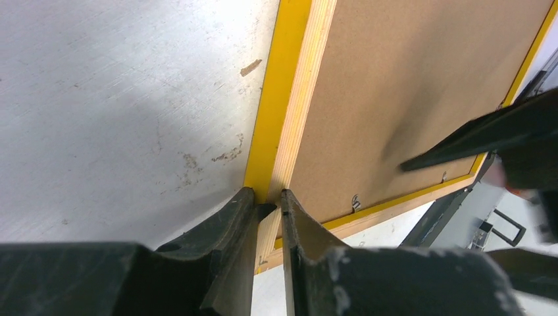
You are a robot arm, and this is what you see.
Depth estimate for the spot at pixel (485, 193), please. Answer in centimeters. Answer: 67.5
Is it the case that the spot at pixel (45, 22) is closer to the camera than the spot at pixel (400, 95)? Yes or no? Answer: Yes.
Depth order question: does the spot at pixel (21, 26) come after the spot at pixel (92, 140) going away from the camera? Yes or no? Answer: No.
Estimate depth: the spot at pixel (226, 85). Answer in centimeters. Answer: 12.6
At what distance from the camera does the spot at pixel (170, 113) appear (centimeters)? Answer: 11.5
